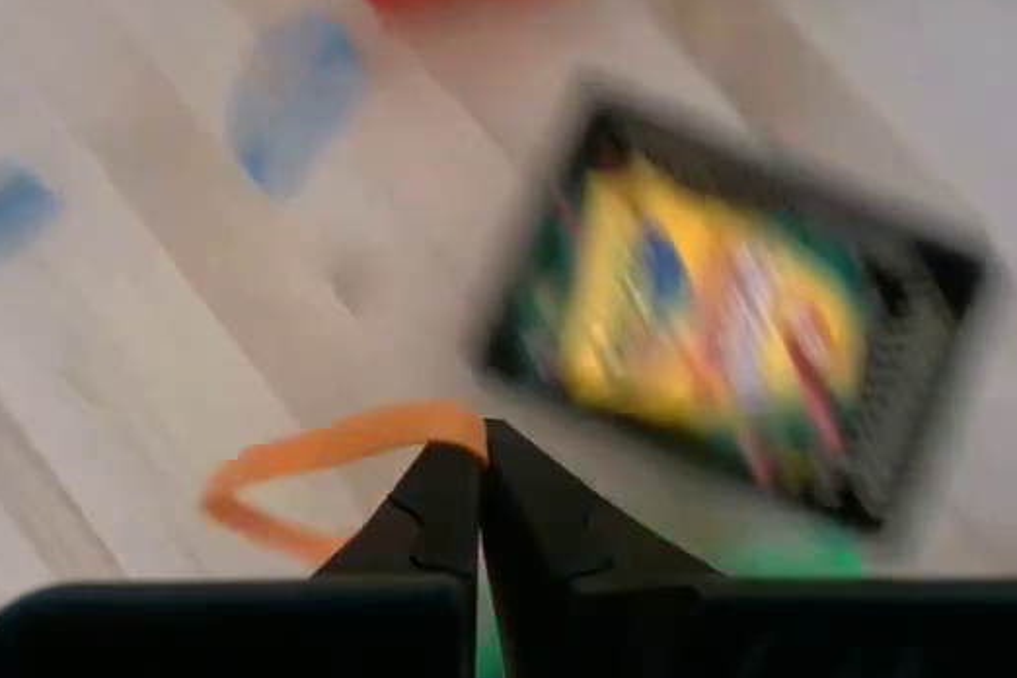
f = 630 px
**Question:** Quick check: width of the yellow crayon box? (Unit: centimeters) A rough figure will do.
**Answer:** 10cm

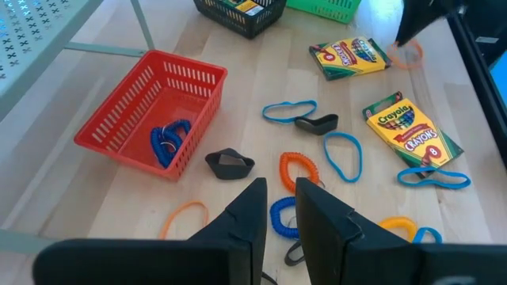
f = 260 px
**Question:** Quick check: width of the black clip? (Unit: centimeters) A rough figure will do.
**Answer:** 4cm

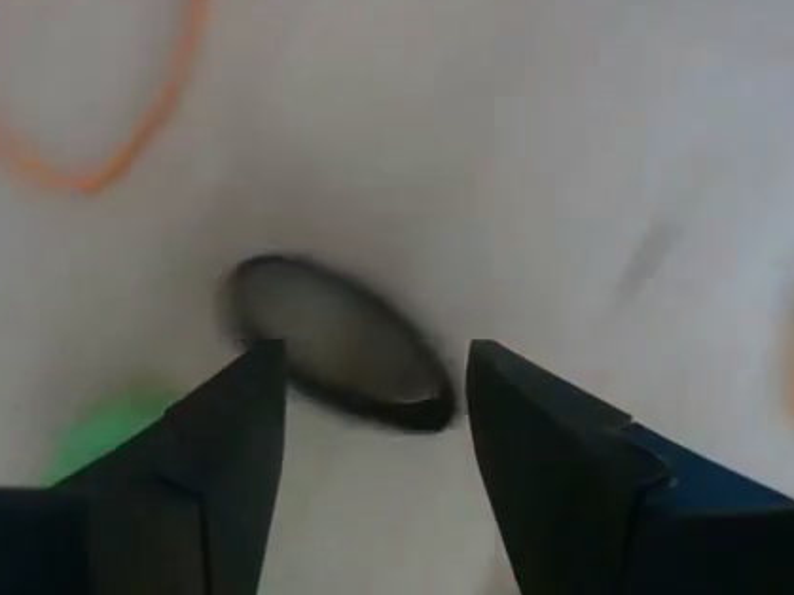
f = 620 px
**Question:** Quick check: width of the small black oval clip? (Unit: centimeters) A rough figure will do.
**Answer:** 3cm

